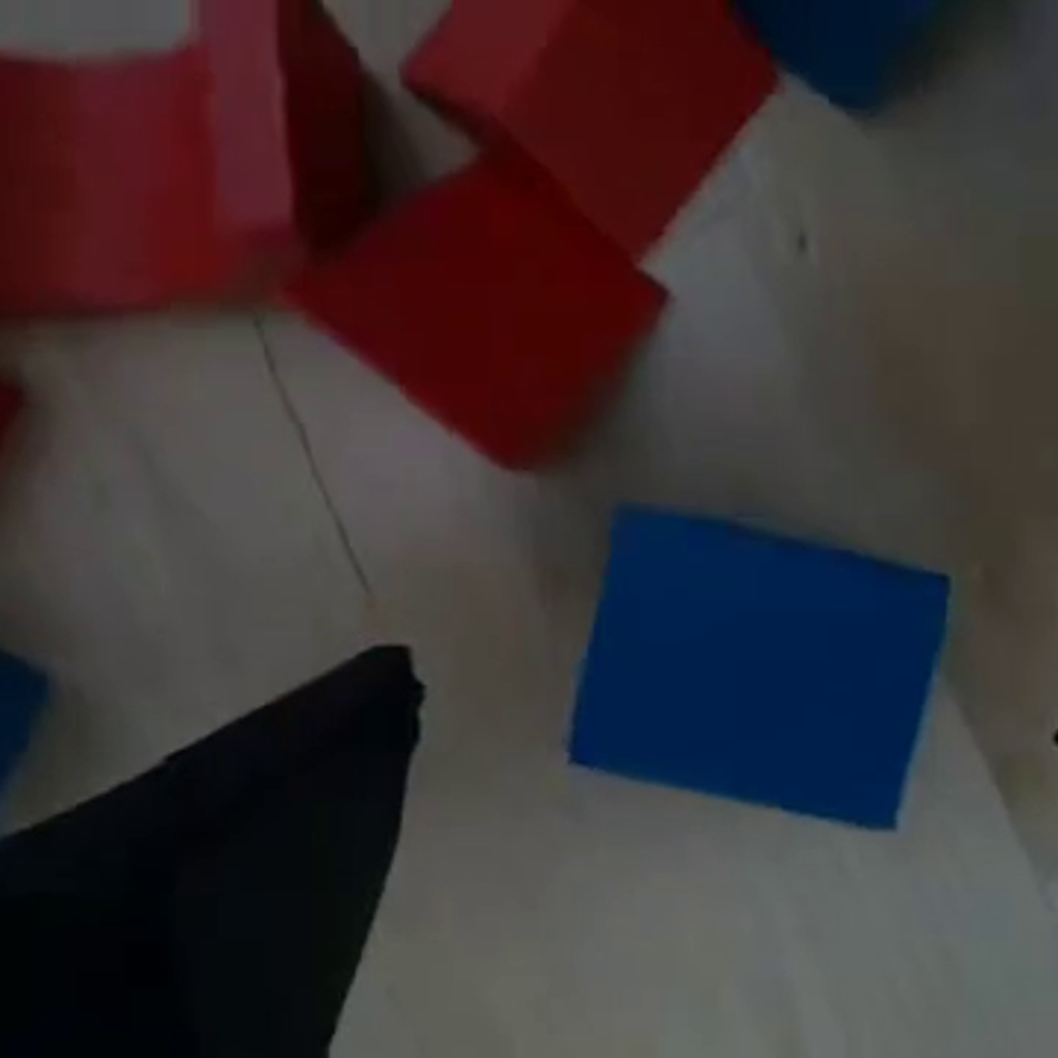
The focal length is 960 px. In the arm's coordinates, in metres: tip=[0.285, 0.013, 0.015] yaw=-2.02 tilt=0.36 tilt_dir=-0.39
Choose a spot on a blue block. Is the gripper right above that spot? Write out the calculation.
Blue block: at (759, 668)
Where the gripper would land: (737, 694)
Error right in the picture ≈ 0.003 m
Error up in the picture ≈ 0.004 m
Picture right, in the arm's axes = (cos(yaw), sin(yaw)) = (cos(-2.02), sin(-2.02)) = (-0.434, -0.901)
Picture up, in the arm's axes = (-sin(yaw), cos(yaw)) = (0.901, -0.434)
Move = error right × picture right + error up × picture up = 0.003 × (-0.434, -0.901) + 0.004 × (0.901, -0.434) = (0.002, -0.004) m
Goal = tip + move = (0.285, 0.013) + (0.002, -0.004) = (0.287, 0.009) m
Length of the move = √(0.002² + (-0.004)²) = 0.004 m
Lined up (within 0.02 m)? 0.004 < 0.02, so yes
